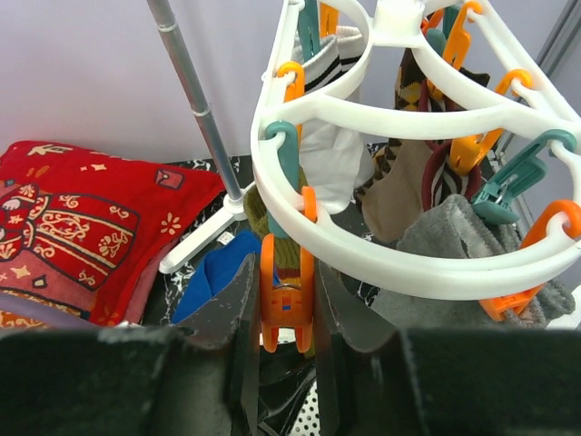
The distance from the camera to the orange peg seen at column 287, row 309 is 0.125 m.
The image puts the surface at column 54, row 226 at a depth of 0.522 m.
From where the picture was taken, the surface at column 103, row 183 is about 0.576 m away.
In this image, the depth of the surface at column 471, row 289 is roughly 0.105 m.
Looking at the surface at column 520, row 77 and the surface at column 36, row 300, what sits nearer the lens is the surface at column 520, row 77.
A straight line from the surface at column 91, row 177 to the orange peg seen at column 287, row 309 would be 0.567 m long.
